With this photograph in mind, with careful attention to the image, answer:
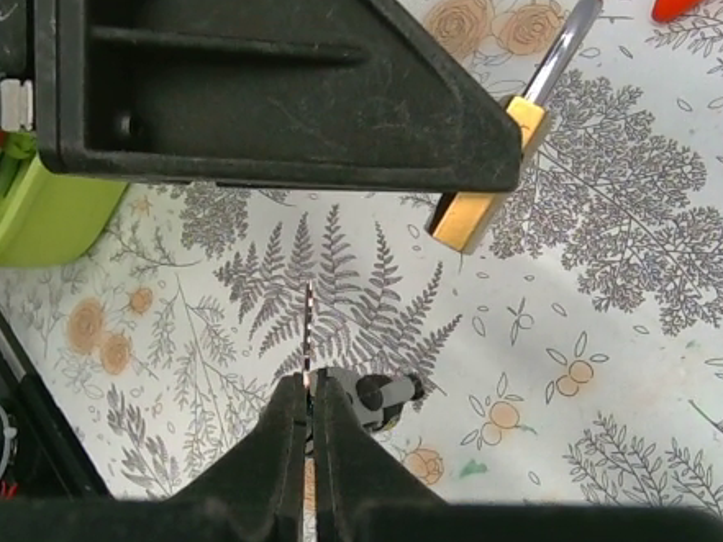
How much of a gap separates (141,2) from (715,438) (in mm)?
236

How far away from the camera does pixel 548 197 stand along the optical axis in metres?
0.294

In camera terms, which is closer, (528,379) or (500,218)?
(528,379)

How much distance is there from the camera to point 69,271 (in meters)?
0.456

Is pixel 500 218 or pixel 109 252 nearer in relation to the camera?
pixel 500 218

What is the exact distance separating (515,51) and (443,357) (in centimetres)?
15.1

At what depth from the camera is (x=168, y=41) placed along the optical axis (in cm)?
11.6

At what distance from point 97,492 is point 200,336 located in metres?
0.123

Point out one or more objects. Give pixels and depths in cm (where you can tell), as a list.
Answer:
- small key (310,328)
- padlock (491,203): 12.8 cm

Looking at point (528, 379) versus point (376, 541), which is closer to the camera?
point (376, 541)

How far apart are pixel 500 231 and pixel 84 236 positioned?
0.285m

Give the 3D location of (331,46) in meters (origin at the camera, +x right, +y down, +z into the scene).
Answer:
(-0.006, -0.041, 0.119)

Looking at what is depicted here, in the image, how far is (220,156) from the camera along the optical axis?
123mm

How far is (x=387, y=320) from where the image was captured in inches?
12.50

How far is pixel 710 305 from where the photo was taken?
25.1cm

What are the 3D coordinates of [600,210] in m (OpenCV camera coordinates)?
(0.101, -0.025, 0.281)

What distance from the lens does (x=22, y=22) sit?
11.6cm

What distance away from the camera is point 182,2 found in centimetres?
11.8
